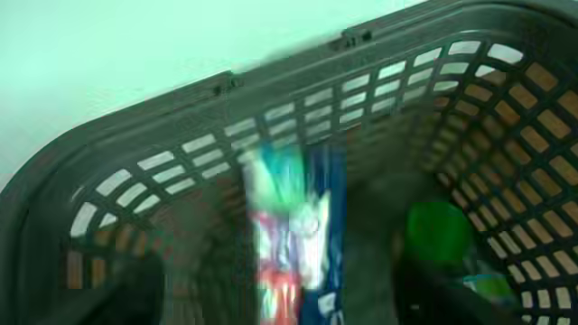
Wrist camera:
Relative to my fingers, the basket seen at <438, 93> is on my right.
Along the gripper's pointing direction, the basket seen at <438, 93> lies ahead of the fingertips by 25 cm.
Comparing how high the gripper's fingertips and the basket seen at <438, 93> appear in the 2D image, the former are lower.
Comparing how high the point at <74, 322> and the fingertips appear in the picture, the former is lower.
